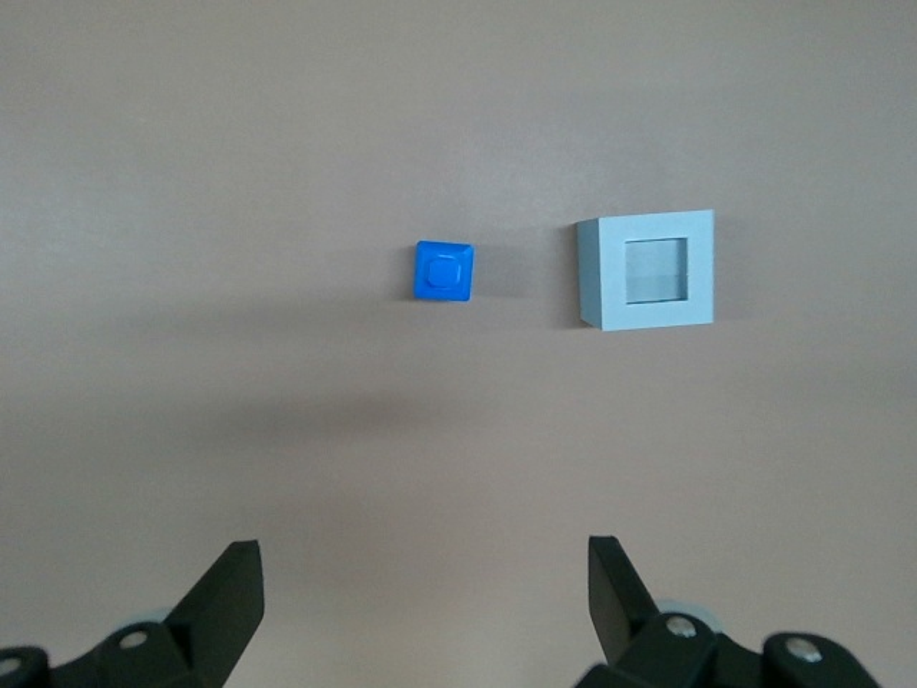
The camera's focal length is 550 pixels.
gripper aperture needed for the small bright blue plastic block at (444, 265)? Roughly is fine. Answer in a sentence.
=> The breadth of the small bright blue plastic block at (444, 265) is about 45 millimeters.
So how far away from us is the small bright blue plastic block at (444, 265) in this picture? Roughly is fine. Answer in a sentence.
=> Along the camera's viewing axis, the small bright blue plastic block at (444, 265) is 436 millimeters out.
